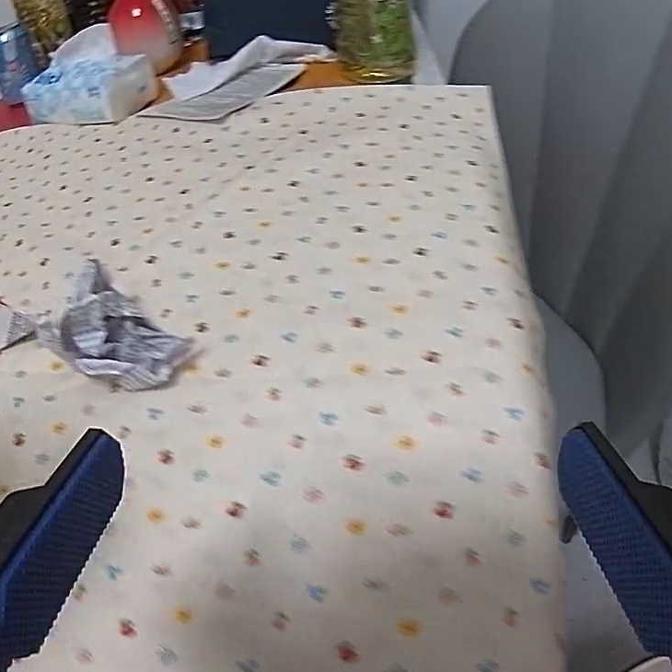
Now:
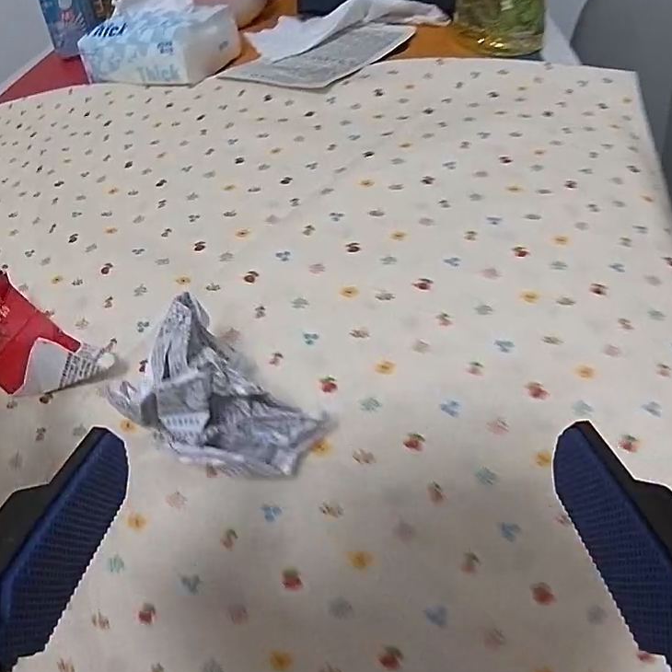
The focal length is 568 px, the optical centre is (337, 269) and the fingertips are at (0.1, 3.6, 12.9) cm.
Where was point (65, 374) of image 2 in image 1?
[11, 331]
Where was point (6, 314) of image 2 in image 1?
out of view
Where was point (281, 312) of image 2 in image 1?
[172, 282]
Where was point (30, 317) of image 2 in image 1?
out of view
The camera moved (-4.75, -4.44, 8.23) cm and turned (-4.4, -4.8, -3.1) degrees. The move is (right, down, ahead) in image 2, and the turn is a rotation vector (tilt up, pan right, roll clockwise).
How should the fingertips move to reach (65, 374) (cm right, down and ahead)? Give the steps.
In image 1: (11, 331)
Lens distortion: significant, but it mostly cancels in the depth
With the camera's turn undone = (11, 331) rotated by (4.4, 4.8, 3.1) degrees = (71, 270)
Shift in y = 270 - 374 = -104 px
Pixels from centre = 270 - 269 = 1 px
Depth = (focal length · move down - pixels from centre · move ahead) / shift = (568 · (-4.44) - 1 · 8.23) / (-104) = (-2521.92 - 8.23) / (-104) = -2530.15 / (-104) = 24.3 cm
Right of the camera ≈ -12.8 cm
Down from the camera ≈ 4.9 cm
Offset = (right, down, depth) - fingertips = (-12.8, 4.9, 24.3) - (0.1, 3.6, 12.9) = (-12.9, 1.3, 11.4) cm
Between the fingers? no
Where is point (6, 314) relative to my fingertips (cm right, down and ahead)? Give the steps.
In image 1: out of view, so can't triangulate
Depth ≈ 27.4 cm
Right of the camera ≈ -18.2 cm
Down from the camera ≈ 2.5 cm
Offset = (right, down, depth) - fingertips = (-18.2, 2.5, 27.4) - (0.1, 3.6, 12.9) = (-18.3, -1.1, 14.5) cm
Between the fingers? no
